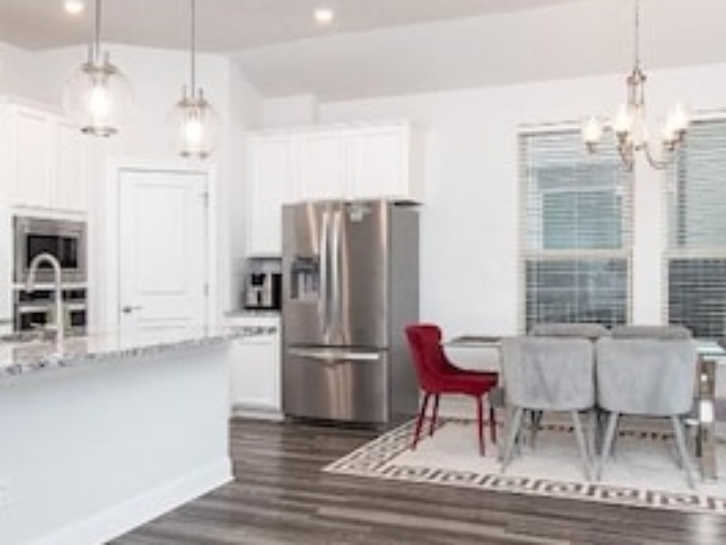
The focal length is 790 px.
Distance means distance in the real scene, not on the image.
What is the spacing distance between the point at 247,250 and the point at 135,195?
3.72 ft

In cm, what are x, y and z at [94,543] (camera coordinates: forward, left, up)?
(347, 120, -120)

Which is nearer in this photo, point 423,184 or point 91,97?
point 91,97

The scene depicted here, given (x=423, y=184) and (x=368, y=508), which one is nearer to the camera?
(x=368, y=508)

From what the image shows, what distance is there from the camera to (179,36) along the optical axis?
19.9 ft

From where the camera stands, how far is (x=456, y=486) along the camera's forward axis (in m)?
4.55

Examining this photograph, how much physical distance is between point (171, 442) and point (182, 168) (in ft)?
9.37

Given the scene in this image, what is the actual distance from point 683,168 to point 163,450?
451 centimetres

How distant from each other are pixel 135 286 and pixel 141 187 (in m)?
0.79

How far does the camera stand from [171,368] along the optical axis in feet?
13.4

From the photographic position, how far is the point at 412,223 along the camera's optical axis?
263 inches

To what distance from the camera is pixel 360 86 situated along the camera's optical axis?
6.88 meters

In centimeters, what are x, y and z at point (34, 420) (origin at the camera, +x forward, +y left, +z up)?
(319, 136, -61)

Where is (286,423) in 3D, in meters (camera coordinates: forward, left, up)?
(6.34, 0.64, -1.20)

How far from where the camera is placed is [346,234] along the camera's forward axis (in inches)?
245

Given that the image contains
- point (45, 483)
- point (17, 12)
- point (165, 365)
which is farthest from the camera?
point (17, 12)

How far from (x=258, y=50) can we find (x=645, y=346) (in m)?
3.82

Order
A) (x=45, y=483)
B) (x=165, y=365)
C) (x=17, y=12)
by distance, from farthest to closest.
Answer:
(x=17, y=12) > (x=165, y=365) > (x=45, y=483)

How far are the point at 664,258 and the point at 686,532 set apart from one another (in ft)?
9.60

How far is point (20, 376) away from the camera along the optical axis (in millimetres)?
2911

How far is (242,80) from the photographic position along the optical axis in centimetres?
681

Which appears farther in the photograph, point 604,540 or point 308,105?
point 308,105

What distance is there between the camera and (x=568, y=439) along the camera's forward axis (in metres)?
5.74
